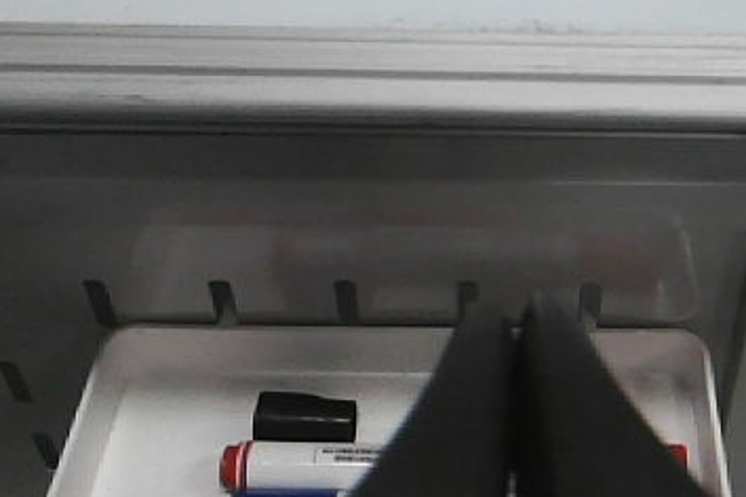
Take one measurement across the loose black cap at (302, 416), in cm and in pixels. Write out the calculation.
Actual span: about 3.4 cm
Endpoints: (253, 416), (357, 418)
Span in pixels = sqrt((357 - 253)^2 + (418 - 416)^2) = 104 px
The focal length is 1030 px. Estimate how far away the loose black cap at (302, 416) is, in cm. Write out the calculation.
Depth = focal length * actual span / span in pixels = 1030 * 3.4 / 104 = 33.7 cm
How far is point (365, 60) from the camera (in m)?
0.226
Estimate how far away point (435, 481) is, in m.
0.077
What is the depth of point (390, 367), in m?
0.353
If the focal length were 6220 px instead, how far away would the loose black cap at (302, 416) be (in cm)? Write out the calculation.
Depth = focal length * actual span / span in pixels = 6220 * 3.4 / 104 = 203.3 cm
